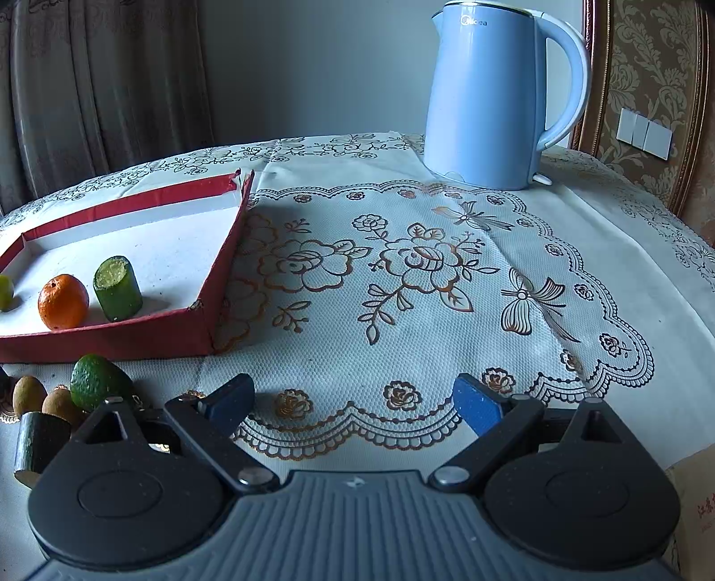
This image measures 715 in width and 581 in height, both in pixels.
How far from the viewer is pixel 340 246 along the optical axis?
25.1 centimetres

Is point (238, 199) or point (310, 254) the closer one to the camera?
point (310, 254)

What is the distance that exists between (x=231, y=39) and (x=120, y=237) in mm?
1029

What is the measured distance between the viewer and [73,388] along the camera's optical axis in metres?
0.119

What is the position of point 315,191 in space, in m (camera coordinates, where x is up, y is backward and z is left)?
(0.109, -0.331, 0.040)

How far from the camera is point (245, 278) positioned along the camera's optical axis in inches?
8.73

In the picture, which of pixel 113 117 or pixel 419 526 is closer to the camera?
pixel 419 526

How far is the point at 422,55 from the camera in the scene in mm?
728

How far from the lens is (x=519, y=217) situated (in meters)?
0.298

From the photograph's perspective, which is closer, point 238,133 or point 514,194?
point 514,194

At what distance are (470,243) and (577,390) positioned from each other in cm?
14.3

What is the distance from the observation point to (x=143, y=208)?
28.1 centimetres

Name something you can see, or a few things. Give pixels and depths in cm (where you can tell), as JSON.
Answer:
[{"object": "tray", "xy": [134, 343], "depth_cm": 15.0}, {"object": "floral lace cloth", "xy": [425, 268]}]

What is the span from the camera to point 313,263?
0.768 feet

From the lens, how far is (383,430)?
0.465ft

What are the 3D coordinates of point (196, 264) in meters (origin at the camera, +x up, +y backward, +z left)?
(0.025, -0.233, 0.119)

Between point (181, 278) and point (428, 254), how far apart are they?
182 millimetres

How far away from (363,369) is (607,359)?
6.11 inches
